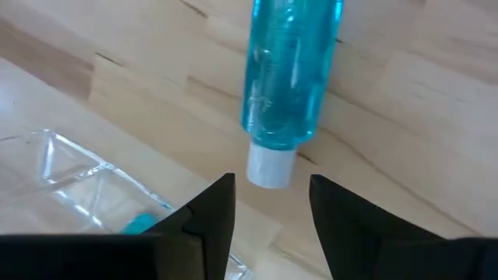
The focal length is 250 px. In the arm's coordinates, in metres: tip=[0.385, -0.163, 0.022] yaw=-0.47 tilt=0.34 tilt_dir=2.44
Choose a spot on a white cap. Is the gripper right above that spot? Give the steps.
White cap: at (270, 162)
Spot straight below the gripper: (279, 172)
Error right in the picture ≈ -0.005 m
Error up in the picture ≈ 0.004 m
Picture right, in the arm's axes = (cos(yaw), sin(yaw)) = (cos(-0.47), sin(-0.47)) = (0.892, -0.453)
Picture up, in the arm's axes = (-sin(yaw), cos(yaw)) = (0.453, 0.892)
Move = error right × picture right + error up × picture up = -0.005 × (0.892, -0.453) + 0.004 × (0.453, 0.892) = (-0.003, 0.006) m
Target = tip + move = (0.385, -0.163) + (-0.003, 0.006) = (0.382, -0.157) m
Distance to move = √((-0.003)² + 0.006²) = 0.007 m
Lined up (within 0.02 m)? 0.007 < 0.02, so yes
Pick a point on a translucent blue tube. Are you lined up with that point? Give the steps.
Translucent blue tube: at (294, 23)
Spot straight below the gripper: (279, 172)
Error right in the picture ≈ 0.005 m
Error up in the picture ≈ 0.064 m
Picture right, in the arm's axes = (cos(yaw), sin(yaw)) = (cos(-0.47), sin(-0.47)) = (0.892, -0.453)
Picture up, in the arm's axes = (-sin(yaw), cos(yaw)) = (0.453, 0.892)
Move = error right × picture right + error up × picture up = 0.005 × (0.892, -0.453) + 0.064 × (0.453, 0.892) = (0.033, 0.055) m
Target = tip + move = (0.385, -0.163) + (0.033, 0.055) = (0.418, -0.108) m
Distance to move = √(0.033² + 0.055²) = 0.064 m
Lined up (within 0.02 m)? 0.064 ≥ 0.02, so no
